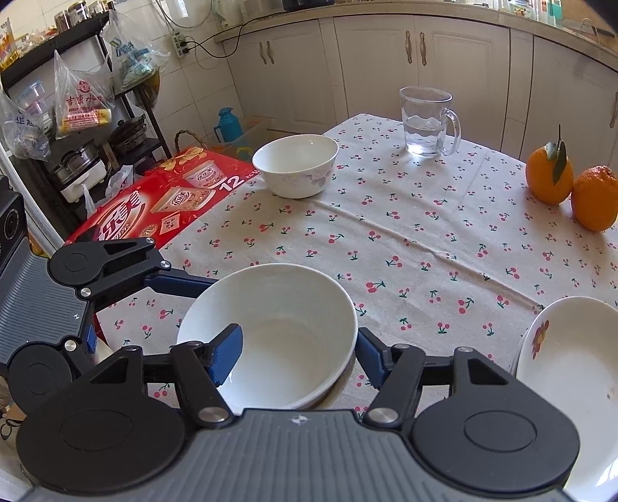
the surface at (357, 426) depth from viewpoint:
5.2 cm
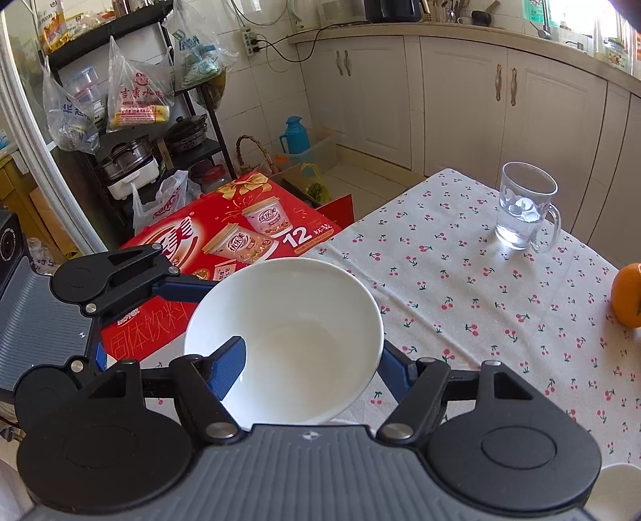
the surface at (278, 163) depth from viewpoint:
150.5 cm
